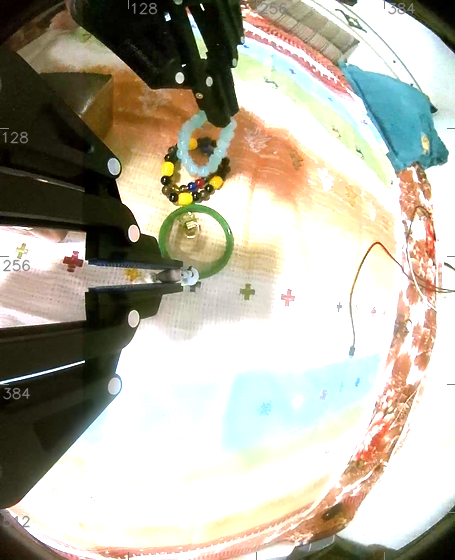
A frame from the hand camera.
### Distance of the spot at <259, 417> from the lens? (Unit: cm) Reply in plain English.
Its depth is about 22.9 cm.

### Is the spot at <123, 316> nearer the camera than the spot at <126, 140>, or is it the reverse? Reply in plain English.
The spot at <123, 316> is nearer.

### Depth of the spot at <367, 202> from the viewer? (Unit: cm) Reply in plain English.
Maybe 33.1 cm.

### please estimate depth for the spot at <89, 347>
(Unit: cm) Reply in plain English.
Depth: 5.4 cm.

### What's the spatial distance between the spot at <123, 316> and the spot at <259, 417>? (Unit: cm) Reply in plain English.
That's roughly 23.7 cm.

